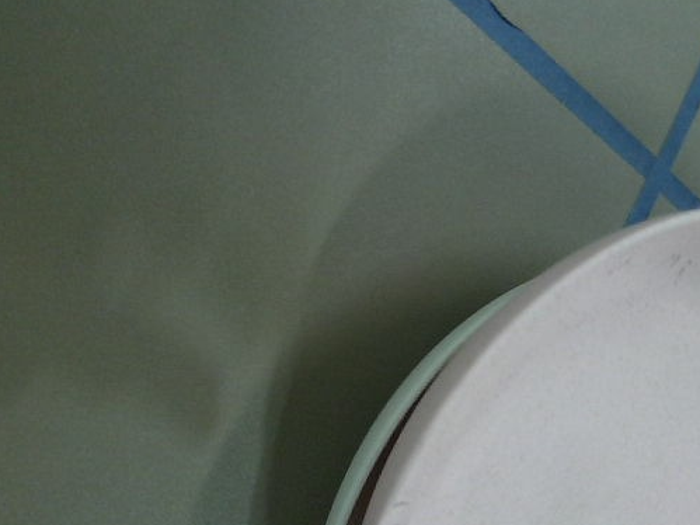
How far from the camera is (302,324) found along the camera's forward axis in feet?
0.650

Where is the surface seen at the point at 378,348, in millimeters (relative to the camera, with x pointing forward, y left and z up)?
(210, -9, -28)

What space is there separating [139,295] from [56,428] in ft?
0.132

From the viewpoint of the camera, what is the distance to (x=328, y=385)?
8.05 inches

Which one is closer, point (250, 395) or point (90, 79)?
point (90, 79)

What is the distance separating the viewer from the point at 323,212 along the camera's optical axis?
0.644ft

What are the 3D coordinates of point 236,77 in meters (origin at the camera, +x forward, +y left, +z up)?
(0.181, 0.031, 0.050)

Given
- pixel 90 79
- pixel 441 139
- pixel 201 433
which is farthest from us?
pixel 441 139

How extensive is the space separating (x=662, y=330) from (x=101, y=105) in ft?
0.610

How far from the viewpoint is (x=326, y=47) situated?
0.190m

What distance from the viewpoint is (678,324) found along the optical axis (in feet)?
0.715

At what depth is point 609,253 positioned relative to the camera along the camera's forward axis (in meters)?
0.174

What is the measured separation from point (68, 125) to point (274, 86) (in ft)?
0.180

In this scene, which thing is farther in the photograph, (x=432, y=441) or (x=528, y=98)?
(x=528, y=98)

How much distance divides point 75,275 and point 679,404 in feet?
0.676

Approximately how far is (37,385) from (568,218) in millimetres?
180

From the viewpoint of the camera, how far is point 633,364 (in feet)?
0.713

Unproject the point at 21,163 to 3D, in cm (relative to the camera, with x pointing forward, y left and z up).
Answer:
(16.2, 8.0, 2.4)

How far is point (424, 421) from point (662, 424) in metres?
0.115

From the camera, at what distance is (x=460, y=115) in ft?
0.696

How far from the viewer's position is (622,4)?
0.770ft

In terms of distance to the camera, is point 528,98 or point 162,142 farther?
point 528,98

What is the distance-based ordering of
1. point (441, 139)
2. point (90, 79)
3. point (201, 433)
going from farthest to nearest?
1. point (441, 139)
2. point (201, 433)
3. point (90, 79)
